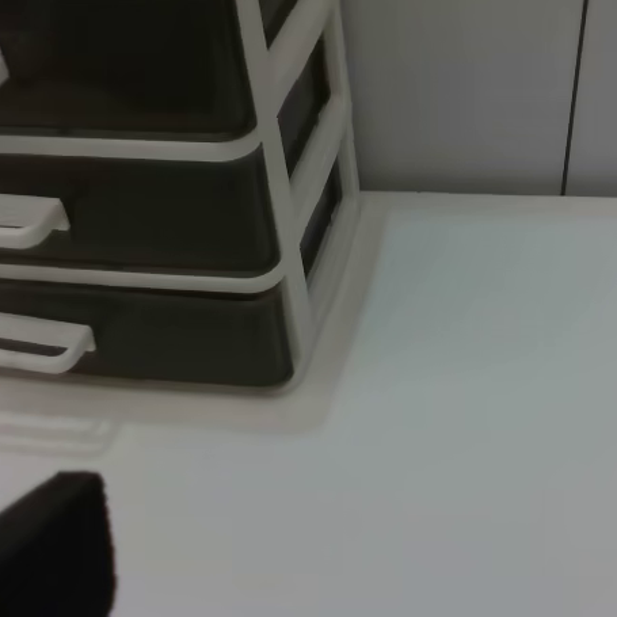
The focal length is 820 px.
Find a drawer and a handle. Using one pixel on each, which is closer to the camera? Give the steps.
Drawer: pixel (136, 216), depth ~ 42.4 cm
Handle: pixel (75, 338), depth ~ 46.9 cm
Compare the depths: 42.4 < 46.9
Closer: drawer
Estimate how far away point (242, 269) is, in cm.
44.5
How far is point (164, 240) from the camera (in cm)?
43.4
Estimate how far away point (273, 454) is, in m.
0.48
